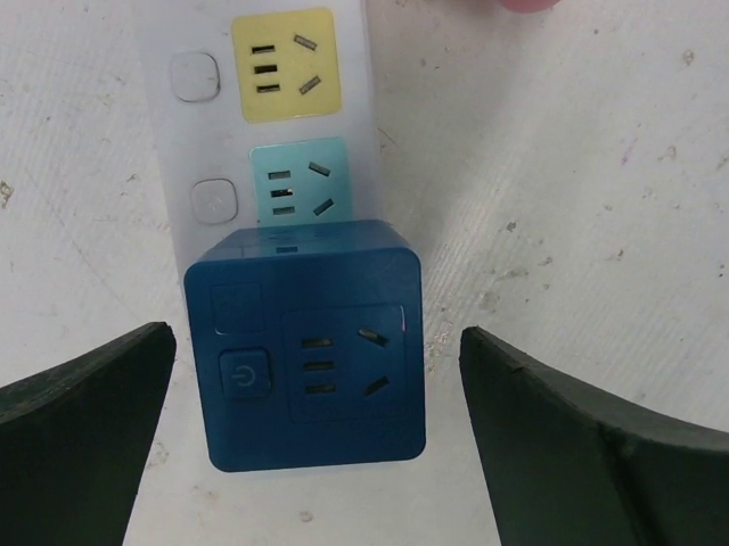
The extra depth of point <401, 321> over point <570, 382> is 2.4 centimetres.
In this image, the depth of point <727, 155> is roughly 21.3 centimetres.
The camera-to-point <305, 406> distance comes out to 12.7 centimetres.
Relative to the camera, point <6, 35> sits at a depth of 18.1 centimetres.
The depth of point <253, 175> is 17.1 centimetres.
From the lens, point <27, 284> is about 20.2 centimetres away.
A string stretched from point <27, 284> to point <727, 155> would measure 30.1 centimetres.
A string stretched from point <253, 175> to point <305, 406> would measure 8.5 centimetres.
